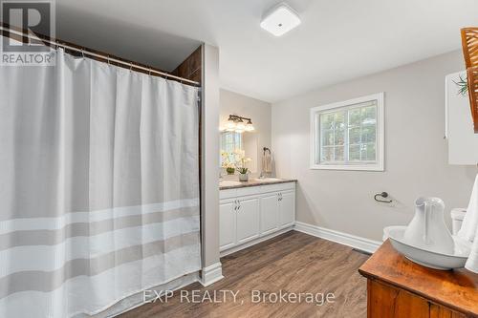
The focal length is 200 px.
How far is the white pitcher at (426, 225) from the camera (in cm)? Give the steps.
Edges: (429, 197), (429, 250)
Actual size: about 21.3 cm
Size in the image = 250 - 197 = 53 px
Distance = focal length * actual size / size in the image = 200 * 21.3 / 53 = 80.4 cm
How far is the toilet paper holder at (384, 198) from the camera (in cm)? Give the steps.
Edges: (373, 196), (393, 199)
Actual size: about 25.0 cm
Size in the image = sqrt((393 - 373)^2 + (199 - 196)^2) = 20 px
Distance = focal length * actual size / size in the image = 200 * 25.0 / 20 = 250.0 cm
